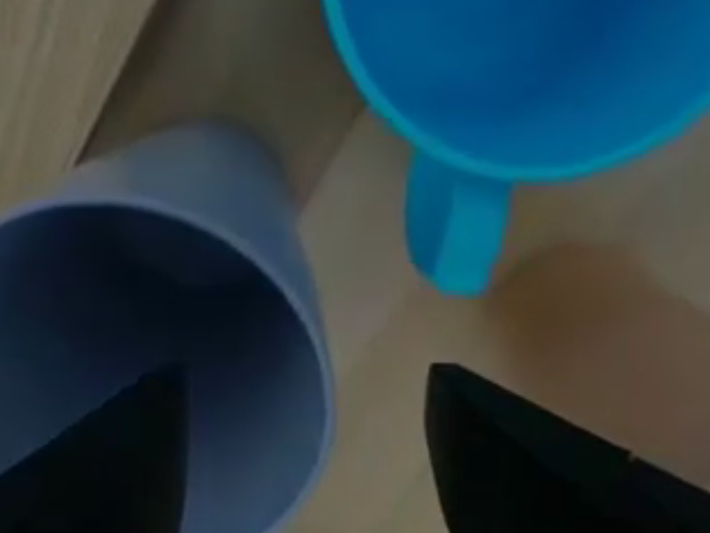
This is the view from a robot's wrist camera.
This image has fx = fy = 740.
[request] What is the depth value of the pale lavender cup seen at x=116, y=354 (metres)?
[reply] 0.201
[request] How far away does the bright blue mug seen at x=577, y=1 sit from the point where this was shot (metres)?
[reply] 0.223
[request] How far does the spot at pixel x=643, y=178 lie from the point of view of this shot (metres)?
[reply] 0.258
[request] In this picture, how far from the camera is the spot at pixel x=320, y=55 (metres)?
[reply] 0.234
